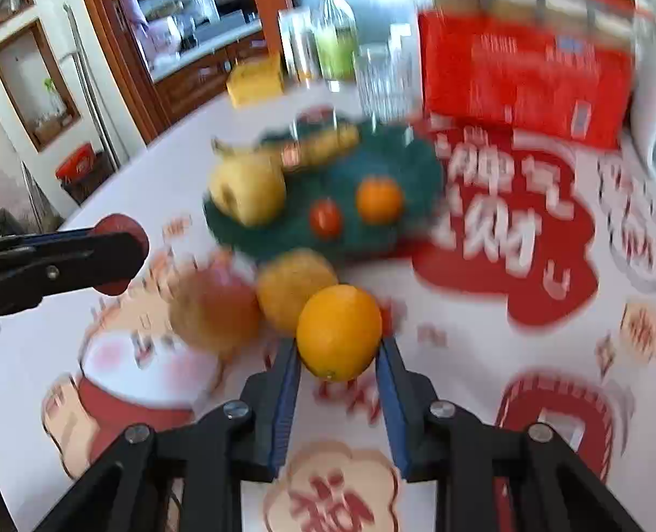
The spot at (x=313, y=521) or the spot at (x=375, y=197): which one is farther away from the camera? The spot at (x=375, y=197).
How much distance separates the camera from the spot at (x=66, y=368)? Roughly 24.8cm.
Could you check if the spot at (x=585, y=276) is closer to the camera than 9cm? No.
